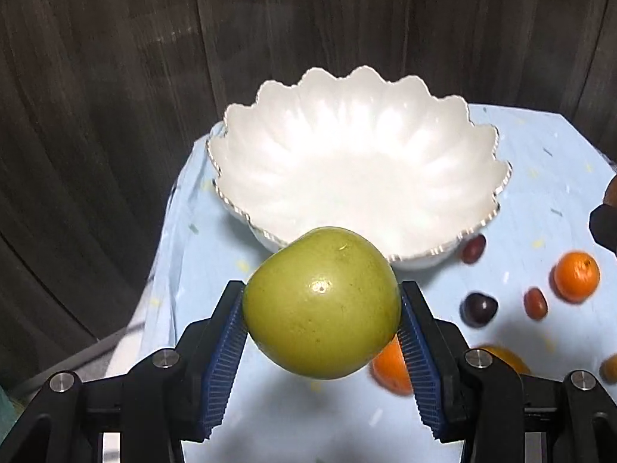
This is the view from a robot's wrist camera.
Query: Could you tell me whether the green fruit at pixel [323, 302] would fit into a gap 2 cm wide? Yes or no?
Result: No
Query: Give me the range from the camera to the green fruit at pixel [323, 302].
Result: Around 9.0 cm
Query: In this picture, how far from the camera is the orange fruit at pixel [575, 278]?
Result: Around 25.4 cm
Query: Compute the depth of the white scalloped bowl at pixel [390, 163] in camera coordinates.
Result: Around 40.8 cm
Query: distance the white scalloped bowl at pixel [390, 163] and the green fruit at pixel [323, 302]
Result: Around 33.4 cm
